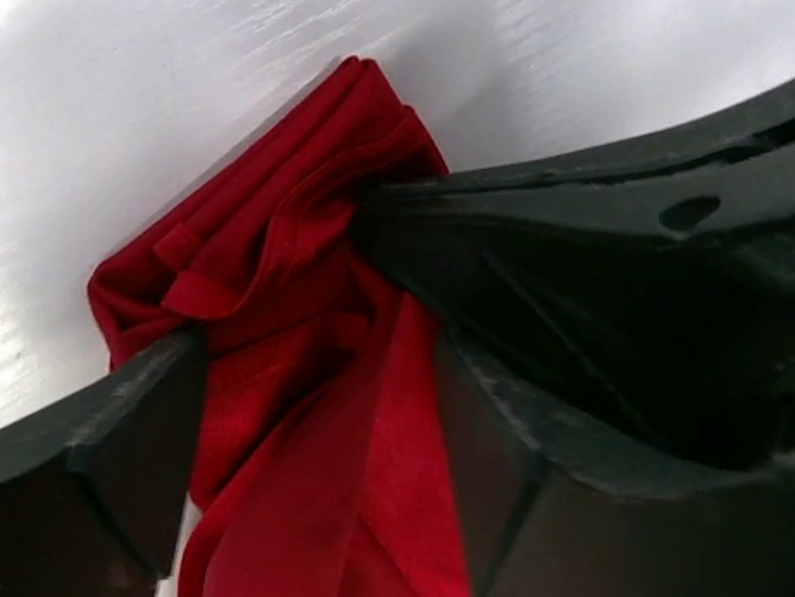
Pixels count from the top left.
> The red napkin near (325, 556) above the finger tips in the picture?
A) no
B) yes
A
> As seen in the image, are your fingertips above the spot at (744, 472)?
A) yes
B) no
A
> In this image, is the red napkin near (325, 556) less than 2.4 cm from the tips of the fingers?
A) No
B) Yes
A
